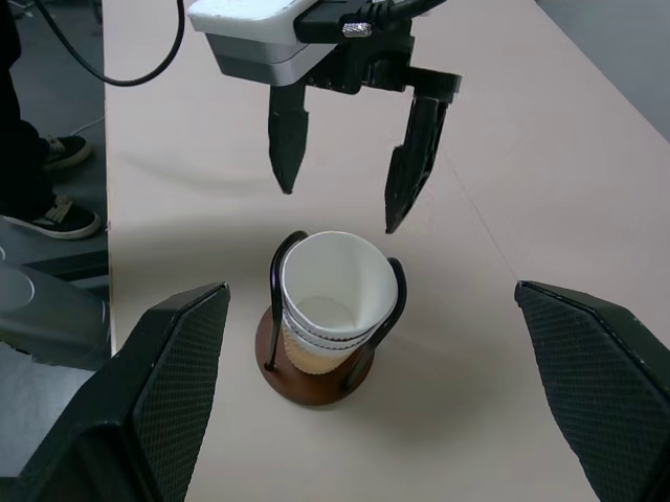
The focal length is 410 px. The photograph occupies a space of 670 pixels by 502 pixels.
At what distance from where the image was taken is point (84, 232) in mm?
1202

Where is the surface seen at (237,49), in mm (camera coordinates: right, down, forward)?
(-33, -73, 149)

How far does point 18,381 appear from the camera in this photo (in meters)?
1.02

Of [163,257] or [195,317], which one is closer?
[195,317]

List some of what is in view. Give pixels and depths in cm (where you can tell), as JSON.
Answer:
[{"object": "wire cup holder", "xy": [297, 382]}, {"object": "paper cups", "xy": [332, 297], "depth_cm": 31.9}]

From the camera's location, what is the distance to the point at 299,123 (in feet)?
0.84

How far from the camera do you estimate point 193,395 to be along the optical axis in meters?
0.08

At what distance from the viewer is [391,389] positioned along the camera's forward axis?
346 mm

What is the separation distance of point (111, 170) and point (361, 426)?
352mm

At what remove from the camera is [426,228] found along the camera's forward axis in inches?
17.65

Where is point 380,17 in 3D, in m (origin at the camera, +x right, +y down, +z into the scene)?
(0.017, -0.079, 0.138)

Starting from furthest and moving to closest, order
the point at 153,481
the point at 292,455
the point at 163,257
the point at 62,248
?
1. the point at 62,248
2. the point at 163,257
3. the point at 292,455
4. the point at 153,481

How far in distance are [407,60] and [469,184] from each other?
0.32 metres

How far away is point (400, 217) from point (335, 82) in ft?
0.26

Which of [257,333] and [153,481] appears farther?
[257,333]

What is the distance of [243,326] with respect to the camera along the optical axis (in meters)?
0.36

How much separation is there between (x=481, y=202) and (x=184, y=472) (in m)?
0.47

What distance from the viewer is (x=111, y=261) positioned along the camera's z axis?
1.228 feet
